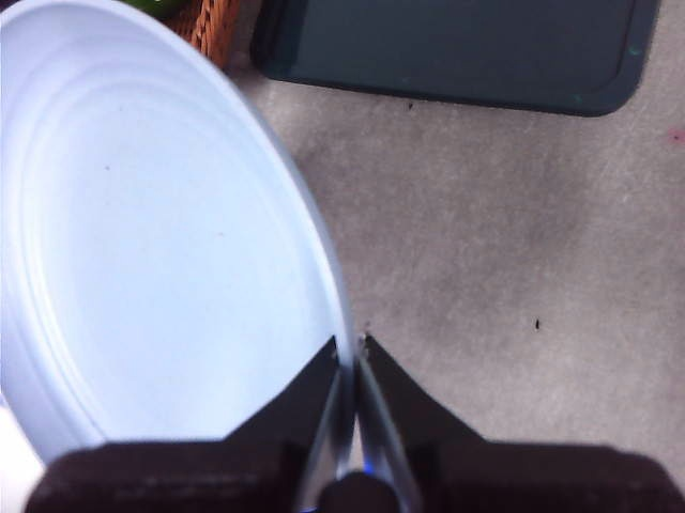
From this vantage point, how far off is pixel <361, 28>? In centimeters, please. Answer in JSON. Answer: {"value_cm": 35.3}
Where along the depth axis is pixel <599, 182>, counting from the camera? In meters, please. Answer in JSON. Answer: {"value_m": 0.290}
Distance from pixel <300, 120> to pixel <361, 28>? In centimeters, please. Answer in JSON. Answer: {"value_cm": 7.9}
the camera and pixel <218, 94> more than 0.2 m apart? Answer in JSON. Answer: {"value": false}
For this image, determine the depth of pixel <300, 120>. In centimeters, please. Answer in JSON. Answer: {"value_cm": 36.0}
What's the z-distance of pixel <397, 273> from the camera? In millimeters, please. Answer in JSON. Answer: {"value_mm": 318}
